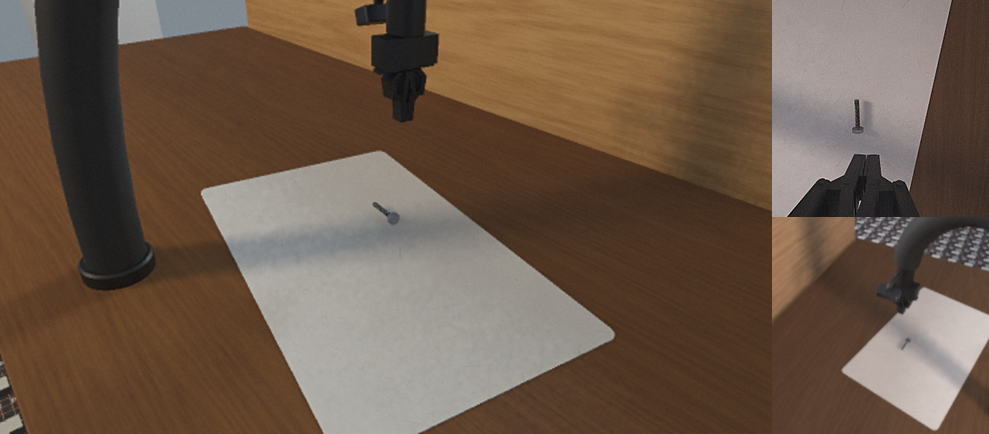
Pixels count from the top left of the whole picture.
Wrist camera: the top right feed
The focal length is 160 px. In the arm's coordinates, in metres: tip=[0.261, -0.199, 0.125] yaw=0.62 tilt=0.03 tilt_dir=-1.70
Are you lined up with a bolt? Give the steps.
Bolt: at (857, 128)
Going straight down, the gripper lands at: (876, 114)
Offset right in the picture: about -0.032 m
Offset up in the picture: about -0.021 m
Picture right, in the arm's axes = (cos(yaw), sin(yaw)) = (cos(0.62), sin(0.62)) = (0.814, 0.581)
Picture up, in the arm's axes = (-sin(yaw), cos(yaw)) = (-0.581, 0.814)
Move = offset right * picture right + offset up * picture up = -0.032 * (0.814, 0.581) + (-0.021) * (-0.581, 0.814) = (-0.014, -0.036) m
Goal = tip + move = (0.261, -0.199) + (-0.014, -0.036) = (0.247, -0.235) m
Length of the move = sqrt((-0.014)^2 + (-0.036)^2) = 0.039 m
Lined up (within 0.02 m)? 0.039 >= 0.02, so no
